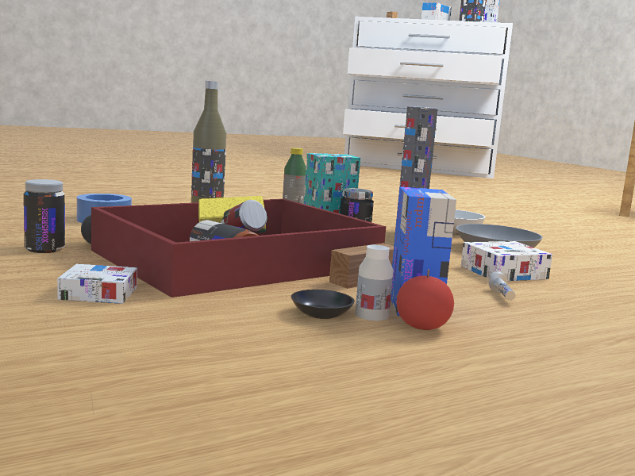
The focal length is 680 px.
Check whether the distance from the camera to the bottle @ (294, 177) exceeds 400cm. no
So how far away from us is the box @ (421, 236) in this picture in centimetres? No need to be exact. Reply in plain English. Around 91cm.
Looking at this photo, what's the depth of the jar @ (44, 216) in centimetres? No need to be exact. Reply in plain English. I'd say 111cm.
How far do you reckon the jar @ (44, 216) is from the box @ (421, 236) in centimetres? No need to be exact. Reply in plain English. My estimate is 62cm.
